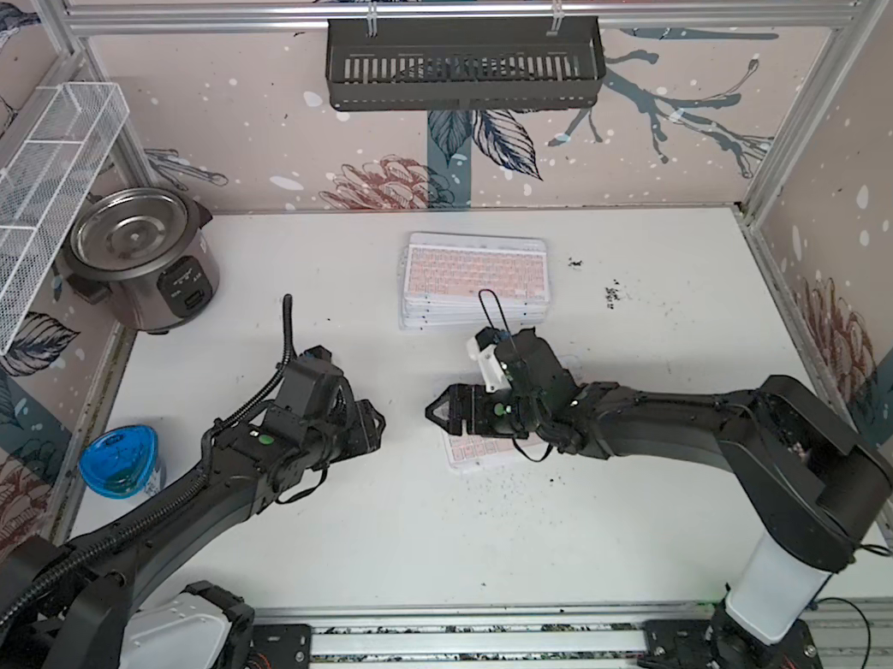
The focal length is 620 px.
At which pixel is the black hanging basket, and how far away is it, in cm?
(372, 64), 95.7 cm
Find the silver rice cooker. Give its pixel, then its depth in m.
(142, 251), 1.006 m
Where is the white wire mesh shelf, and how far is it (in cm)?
(4, 238), 77.3 cm
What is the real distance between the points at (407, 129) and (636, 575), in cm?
79.7
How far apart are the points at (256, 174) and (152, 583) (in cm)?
85.0
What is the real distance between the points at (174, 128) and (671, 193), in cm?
96.6
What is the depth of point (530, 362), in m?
0.717
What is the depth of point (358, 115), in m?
1.123
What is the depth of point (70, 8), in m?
0.936
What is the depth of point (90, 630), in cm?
40.7
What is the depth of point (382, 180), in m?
1.231
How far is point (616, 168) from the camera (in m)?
1.211
